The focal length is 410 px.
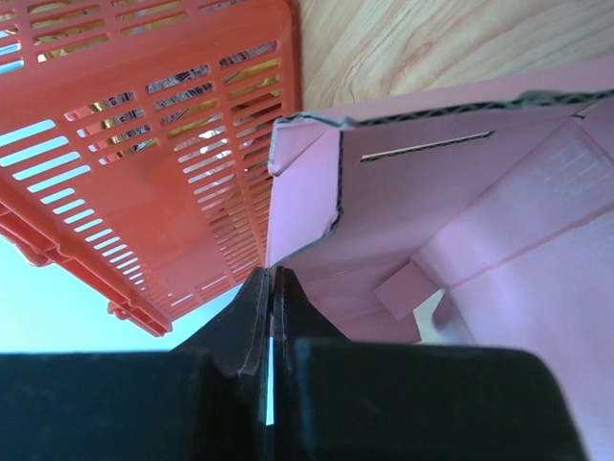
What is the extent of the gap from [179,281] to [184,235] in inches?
3.82

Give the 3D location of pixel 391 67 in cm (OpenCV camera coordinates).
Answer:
(3.8, -7.4, 19.1)

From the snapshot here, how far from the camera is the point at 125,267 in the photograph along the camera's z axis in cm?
39.0

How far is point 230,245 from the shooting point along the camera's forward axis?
0.468 meters

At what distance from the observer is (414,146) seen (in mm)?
101

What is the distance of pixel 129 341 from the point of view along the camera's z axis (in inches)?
30.15

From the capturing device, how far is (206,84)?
0.273m

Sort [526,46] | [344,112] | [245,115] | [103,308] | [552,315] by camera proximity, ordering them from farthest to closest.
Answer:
[103,308] > [245,115] > [552,315] > [526,46] > [344,112]

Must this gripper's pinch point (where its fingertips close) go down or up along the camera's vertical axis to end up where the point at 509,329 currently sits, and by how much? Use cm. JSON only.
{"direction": "down", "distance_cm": 2.4}

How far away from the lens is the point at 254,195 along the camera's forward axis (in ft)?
1.345

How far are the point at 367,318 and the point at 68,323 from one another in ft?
2.353

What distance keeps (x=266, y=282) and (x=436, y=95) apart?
0.069 m

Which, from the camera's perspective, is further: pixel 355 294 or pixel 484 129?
pixel 355 294

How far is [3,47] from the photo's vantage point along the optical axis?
227 millimetres

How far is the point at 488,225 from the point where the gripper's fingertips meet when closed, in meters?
0.091

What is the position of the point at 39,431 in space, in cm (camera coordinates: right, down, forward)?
(-2.0, 1.5, 2.9)

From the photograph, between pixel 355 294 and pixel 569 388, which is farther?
pixel 355 294

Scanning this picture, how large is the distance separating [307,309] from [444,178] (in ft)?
0.201

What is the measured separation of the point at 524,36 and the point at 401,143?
5.6cm

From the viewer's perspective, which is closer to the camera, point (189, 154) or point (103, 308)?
point (189, 154)

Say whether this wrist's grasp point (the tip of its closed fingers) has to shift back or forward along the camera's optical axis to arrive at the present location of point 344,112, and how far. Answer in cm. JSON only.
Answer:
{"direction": "back", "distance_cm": 6.1}

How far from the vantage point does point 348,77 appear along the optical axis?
238mm

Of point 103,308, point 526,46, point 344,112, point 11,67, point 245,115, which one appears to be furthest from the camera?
point 103,308

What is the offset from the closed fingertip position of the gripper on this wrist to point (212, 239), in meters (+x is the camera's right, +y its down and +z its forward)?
(-0.083, -0.007, 0.288)

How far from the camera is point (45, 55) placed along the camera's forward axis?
22.9cm

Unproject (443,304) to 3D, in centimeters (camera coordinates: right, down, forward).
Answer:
(7.2, 3.9, 22.6)

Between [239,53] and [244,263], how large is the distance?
305 millimetres
